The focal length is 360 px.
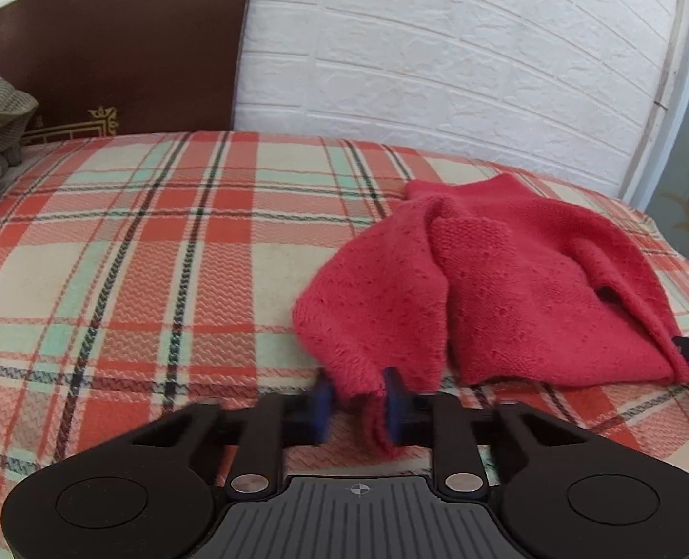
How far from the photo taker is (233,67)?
1.325ft

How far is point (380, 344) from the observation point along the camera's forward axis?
15.4 centimetres

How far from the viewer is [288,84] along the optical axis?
1.471 ft

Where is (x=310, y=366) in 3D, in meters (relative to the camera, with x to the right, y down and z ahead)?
(-0.017, 0.043, 0.177)

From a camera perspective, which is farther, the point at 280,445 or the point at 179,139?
the point at 179,139

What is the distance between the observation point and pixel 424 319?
15.3cm

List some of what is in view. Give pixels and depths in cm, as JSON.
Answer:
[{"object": "plaid blanket", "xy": [147, 262], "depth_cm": 21.6}, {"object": "red knit sweater", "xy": [513, 291], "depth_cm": 17.3}, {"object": "brown headboard", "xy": [113, 43], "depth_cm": 33.6}]

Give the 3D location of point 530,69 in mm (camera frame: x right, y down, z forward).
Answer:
(301, -348, 469)

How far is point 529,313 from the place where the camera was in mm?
172

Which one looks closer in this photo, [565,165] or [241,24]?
[241,24]

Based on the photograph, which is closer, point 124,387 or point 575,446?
point 575,446

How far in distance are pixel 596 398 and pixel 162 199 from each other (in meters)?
0.357

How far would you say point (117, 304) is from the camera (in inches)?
7.20

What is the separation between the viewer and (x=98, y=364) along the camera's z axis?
14.9cm

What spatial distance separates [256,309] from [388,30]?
436 millimetres

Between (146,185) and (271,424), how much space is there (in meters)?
0.297

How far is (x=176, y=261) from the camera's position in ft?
0.727

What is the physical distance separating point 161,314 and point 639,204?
0.923 meters
